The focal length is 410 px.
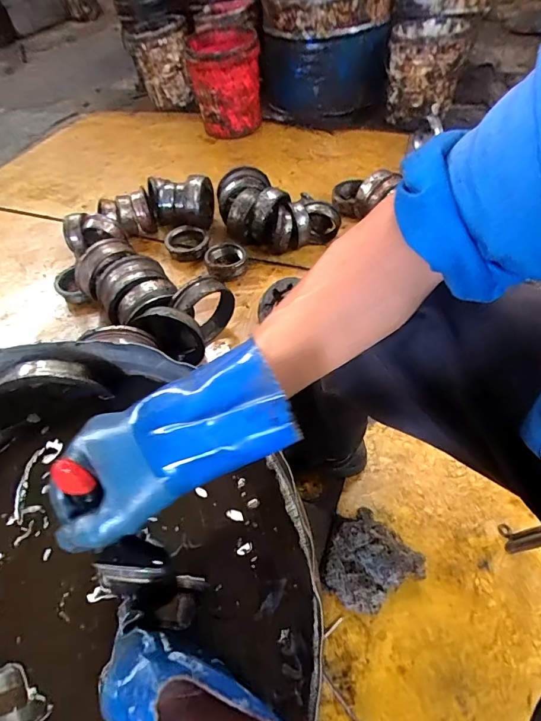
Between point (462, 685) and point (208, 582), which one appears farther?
point (462, 685)

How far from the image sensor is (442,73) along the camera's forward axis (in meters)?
1.72

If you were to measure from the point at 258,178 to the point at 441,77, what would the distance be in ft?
3.33

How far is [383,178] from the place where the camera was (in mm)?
1289

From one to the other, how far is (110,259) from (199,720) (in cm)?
108.2

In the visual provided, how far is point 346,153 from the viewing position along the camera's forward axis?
6.181 ft

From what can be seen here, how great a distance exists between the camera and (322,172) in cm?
182.7

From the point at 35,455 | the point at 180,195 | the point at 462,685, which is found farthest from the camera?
the point at 180,195

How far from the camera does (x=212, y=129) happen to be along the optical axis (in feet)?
7.37

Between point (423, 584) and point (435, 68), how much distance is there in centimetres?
193.3

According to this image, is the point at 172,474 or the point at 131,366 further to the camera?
the point at 131,366

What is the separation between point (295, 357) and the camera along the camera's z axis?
1.049ft

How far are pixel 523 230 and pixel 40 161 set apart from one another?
94.00 inches

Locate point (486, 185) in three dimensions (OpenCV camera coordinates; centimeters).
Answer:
(14.3, -11.6, 27.0)

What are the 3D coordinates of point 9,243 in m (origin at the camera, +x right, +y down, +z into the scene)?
(-0.931, -0.416, 1.463)

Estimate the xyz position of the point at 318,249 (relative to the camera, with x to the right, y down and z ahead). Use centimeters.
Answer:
(16.2, -37.4, 137.6)

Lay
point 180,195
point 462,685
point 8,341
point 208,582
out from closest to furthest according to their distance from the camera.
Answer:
point 208,582 → point 462,685 → point 8,341 → point 180,195

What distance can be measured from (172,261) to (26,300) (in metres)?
0.47

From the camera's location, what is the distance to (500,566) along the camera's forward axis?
2.347 feet

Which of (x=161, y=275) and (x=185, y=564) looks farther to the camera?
(x=161, y=275)

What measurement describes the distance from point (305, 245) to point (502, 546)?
1.01 meters

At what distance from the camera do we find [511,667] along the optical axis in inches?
24.68

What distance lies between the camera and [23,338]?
3.954 ft
